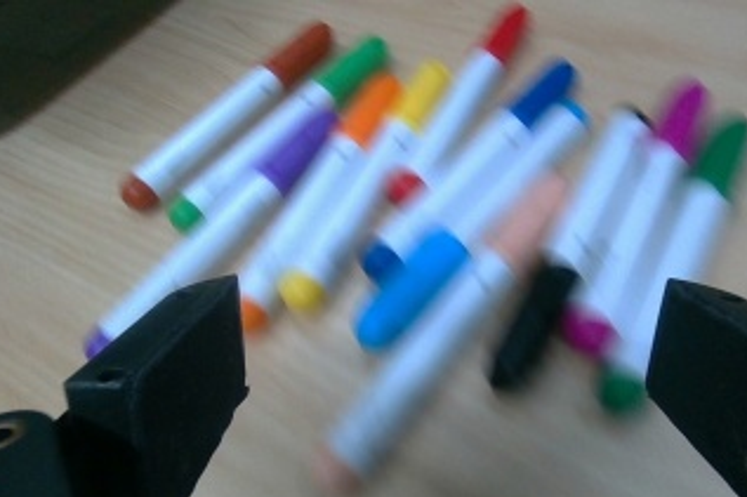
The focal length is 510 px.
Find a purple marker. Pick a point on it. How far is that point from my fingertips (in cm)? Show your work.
Where the fingertips would meet: pixel (435, 312), depth ≈ 11.2 cm
Purple marker: pixel (196, 260), depth ≈ 18.6 cm
Ahead = object depth − fingertip depth = 18.6 − 11.2 = 7.4 cm
Right of the fingertips ≈ -8.1 cm
Down from the fingertips ≈ -1.5 cm
Total distance = √(ahead² + right² + down²) = √(7.4² + (-8.1)² + (-1.5)²) = 11.1 cm
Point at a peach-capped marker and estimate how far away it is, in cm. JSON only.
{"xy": [373, 425], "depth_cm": 14.4}
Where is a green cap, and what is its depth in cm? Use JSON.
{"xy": [342, 76], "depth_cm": 23.5}
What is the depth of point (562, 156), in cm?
21.4
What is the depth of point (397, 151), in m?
0.204
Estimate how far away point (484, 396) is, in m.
0.159
